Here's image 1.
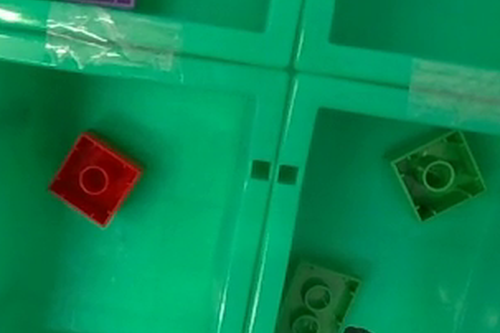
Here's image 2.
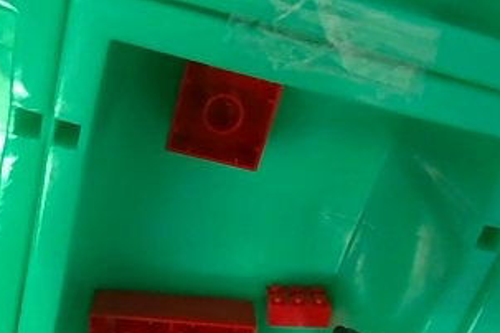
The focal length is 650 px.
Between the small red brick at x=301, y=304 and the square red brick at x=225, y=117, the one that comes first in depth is the square red brick.
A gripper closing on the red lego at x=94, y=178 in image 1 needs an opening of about 1.3in.
